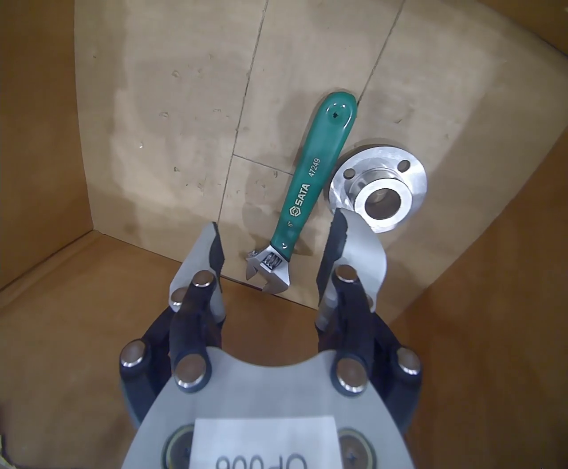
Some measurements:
Q1. hey which is further back, the spot at (234, 304) or the green-handled wrench at (305, 191)
A1. spot at (234, 304)

Q2. How far apart, point to point, are the round metal flange at (377, 188) and the green-handled wrench at (305, 191)? (Unit: cm)
A2. 4.1

Q3. What's the camera depth reading for the round metal flange at (377, 188)? (Unit: cm)
A3. 11.4

Q4. What distance separates the spot at (230, 287) from the camera? (Unit: cm)
A4. 18.8

Q5. What depth does the camera see the spot at (152, 137) at? (Unit: cm)
A5. 14.2

Q6. Figure out the depth difference between the spot at (191, 165) and the closer spot at (241, 93)
(Unit: cm)
A6. 2.8

